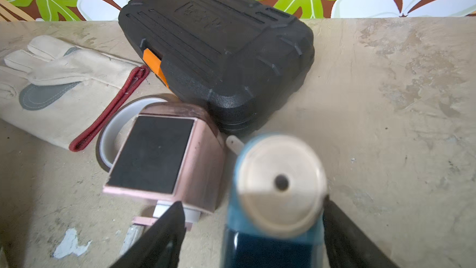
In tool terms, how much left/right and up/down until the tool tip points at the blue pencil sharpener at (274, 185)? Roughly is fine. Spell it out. eleven millimetres right; thirteen millimetres up
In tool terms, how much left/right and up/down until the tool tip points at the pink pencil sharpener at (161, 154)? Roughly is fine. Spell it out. fifty-seven millimetres left; thirteen millimetres up
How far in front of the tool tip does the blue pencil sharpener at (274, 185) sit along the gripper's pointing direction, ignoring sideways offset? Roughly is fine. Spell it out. five millimetres
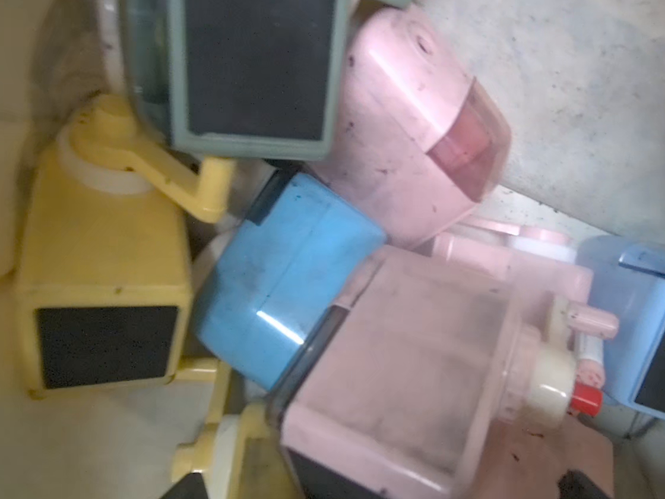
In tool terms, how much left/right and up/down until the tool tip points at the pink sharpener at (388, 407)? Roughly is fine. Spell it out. one millimetre right; eleven millimetres up
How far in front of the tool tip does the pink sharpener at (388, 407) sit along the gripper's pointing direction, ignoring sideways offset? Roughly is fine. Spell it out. sixteen millimetres
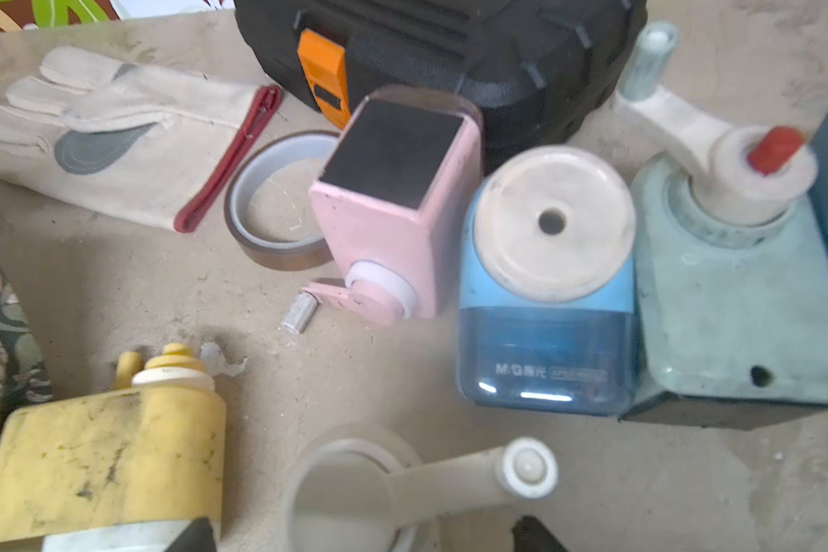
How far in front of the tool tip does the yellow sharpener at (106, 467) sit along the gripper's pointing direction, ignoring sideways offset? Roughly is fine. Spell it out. fifty-two millimetres
